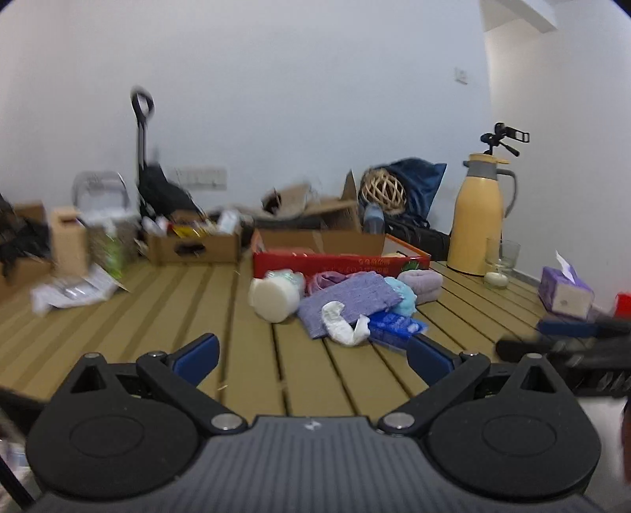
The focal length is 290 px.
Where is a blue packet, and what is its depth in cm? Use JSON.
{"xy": [396, 326], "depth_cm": 35.1}
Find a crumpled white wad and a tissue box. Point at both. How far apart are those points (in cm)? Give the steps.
Crumpled white wad: pixel (341, 324), depth ≈ 35.7 cm
Tissue box: pixel (566, 292), depth ≈ 41.6 cm
Gap in the image plane ≈ 46.0 cm
Depth gap = 41.6 - 35.7 = 5.9 cm
Straight-line distance = sqrt(gap in the image plane^2 + depth gap^2) = sqrt(46.0^2 + 5.9^2) = 46.4 cm
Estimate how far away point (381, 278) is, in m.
0.434
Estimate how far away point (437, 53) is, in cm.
117.8
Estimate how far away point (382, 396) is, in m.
0.259
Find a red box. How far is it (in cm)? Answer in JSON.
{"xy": [339, 264], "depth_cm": 50.2}
